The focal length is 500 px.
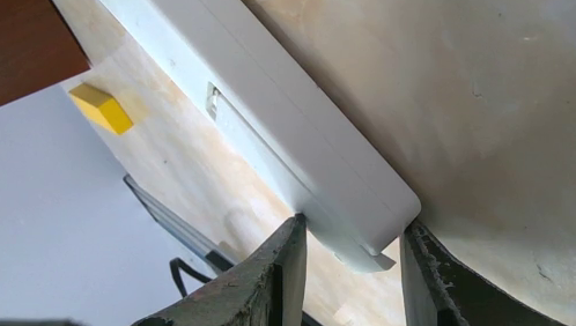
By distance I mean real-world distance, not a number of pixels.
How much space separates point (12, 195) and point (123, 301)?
199 millimetres

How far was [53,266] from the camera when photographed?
63.8 cm

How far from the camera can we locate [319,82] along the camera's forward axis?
0.134 metres

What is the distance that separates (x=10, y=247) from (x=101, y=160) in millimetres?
132

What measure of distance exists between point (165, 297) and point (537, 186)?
702 millimetres

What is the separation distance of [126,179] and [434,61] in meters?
0.600

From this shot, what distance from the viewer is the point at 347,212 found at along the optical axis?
4.88 inches

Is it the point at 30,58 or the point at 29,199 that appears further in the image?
the point at 29,199

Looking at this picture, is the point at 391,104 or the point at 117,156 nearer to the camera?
the point at 391,104

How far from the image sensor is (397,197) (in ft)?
0.411

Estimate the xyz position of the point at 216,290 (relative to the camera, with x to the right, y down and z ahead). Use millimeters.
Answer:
(-12, 23, 93)

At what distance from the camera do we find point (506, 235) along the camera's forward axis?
0.368ft

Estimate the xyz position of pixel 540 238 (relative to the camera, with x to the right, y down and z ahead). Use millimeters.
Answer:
(55, 17, 103)

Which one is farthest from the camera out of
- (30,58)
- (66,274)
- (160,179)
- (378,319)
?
(66,274)

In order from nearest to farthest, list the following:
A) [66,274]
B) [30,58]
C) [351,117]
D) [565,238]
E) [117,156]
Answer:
[565,238], [351,117], [30,58], [117,156], [66,274]

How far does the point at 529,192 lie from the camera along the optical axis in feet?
0.316

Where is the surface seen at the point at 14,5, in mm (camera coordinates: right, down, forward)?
(-149, -88, 300)

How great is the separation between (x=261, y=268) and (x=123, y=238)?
2.023 ft

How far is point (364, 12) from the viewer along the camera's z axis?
0.330ft

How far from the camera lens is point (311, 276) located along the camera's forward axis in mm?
278

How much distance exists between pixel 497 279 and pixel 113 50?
230mm

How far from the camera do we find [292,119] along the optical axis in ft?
0.413

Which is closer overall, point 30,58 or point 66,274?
point 30,58
